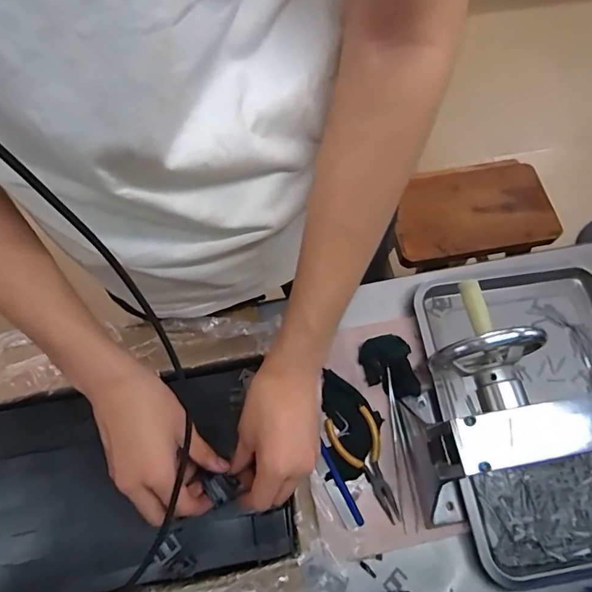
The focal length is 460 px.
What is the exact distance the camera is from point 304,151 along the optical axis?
1.173ft

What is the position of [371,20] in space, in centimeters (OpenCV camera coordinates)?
(4.3, -15.9, 26.8)

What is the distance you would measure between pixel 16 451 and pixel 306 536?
30.7 centimetres

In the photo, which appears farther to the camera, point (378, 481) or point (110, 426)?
point (378, 481)

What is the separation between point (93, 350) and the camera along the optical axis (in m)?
0.372

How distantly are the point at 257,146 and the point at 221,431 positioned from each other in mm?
307

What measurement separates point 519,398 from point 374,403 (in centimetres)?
16.9

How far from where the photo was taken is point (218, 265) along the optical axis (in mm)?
411

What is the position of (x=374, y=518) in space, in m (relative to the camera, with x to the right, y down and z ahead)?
(0.083, 0.237, 0.488)

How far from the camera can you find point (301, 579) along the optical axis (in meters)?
0.443

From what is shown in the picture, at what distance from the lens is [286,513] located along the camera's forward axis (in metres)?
0.442

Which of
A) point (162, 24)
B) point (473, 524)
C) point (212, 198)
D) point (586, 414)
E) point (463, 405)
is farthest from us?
point (463, 405)

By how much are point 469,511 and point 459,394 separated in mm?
128

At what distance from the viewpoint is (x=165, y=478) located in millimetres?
375

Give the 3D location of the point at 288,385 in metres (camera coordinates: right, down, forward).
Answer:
(-0.006, 0.076, 0.393)

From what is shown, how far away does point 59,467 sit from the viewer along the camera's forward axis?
0.469 metres

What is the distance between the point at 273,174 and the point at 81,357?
21.0 centimetres

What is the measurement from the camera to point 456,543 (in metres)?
0.501

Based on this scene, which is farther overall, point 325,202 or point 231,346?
point 231,346

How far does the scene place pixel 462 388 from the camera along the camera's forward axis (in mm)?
550

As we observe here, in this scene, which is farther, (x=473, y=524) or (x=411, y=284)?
(x=411, y=284)

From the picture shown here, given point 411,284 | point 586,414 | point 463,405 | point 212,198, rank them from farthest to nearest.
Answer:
point 411,284
point 463,405
point 586,414
point 212,198

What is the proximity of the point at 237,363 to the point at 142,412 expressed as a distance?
0.142 meters
